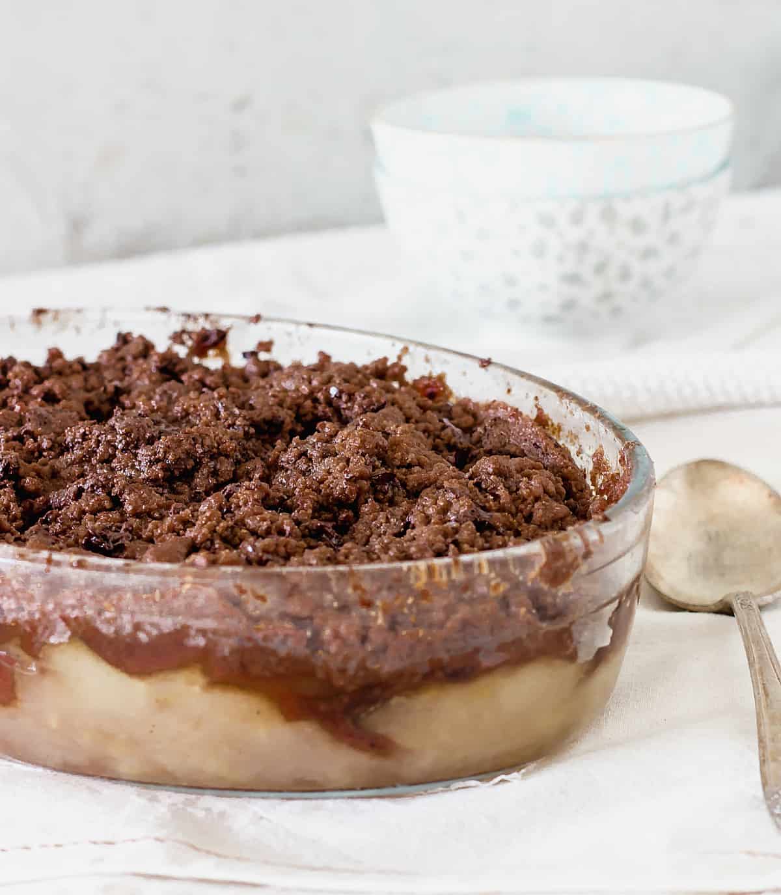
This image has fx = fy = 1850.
1. Which has the lower depth value, pixel <123, 54> or the bowl rim at <549, 138>?
The bowl rim at <549, 138>
2. I'd like the distance from the camera to the stacked bowl at <554, 196>.
62.2 centimeters
3. I'm trying to figure out if the dotted bowl at <554, 250> or pixel <116, 170> is closer to the camera. Which?
The dotted bowl at <554, 250>
4. How far from the camera would you say pixel <142, 625> is?
42.1 centimeters
5. How far away does pixel <558, 764> sit from the point where this was shot?
44.3 centimeters
